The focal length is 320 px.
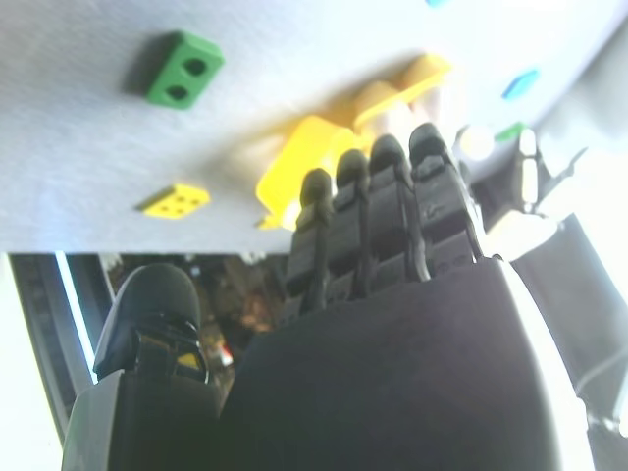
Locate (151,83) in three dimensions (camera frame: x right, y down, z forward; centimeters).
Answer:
(-9.9, -9.0, 17.2)

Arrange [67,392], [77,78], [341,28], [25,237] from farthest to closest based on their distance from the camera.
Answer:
[67,392], [25,237], [341,28], [77,78]

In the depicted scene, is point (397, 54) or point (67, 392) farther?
point (67, 392)

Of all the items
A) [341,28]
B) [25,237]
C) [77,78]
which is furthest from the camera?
[25,237]

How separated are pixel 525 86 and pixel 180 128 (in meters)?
0.368

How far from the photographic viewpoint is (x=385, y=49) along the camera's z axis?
0.227 metres

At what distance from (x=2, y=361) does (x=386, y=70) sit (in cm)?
48.8

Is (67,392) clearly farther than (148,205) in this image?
Yes

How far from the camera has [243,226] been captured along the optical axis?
0.430 metres

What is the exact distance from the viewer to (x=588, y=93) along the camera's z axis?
1.441 ft

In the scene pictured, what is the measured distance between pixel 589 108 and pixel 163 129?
0.544 m

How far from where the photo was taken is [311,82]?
0.226 metres

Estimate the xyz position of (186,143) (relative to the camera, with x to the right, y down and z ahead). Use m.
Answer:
(-0.106, -0.077, 0.231)

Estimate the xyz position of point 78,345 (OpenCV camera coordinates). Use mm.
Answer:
(-325, 121, 404)

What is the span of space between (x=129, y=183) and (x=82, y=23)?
0.430 ft

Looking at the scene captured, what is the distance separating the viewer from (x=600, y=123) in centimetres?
44.9

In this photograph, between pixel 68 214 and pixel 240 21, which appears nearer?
pixel 240 21

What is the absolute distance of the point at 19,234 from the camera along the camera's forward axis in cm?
24.4

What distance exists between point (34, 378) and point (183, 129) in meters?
0.359

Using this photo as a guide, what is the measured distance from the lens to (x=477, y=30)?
25.1cm

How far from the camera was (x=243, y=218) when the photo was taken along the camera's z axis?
40.3 centimetres

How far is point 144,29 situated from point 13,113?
7.8cm

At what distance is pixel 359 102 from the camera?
0.258m
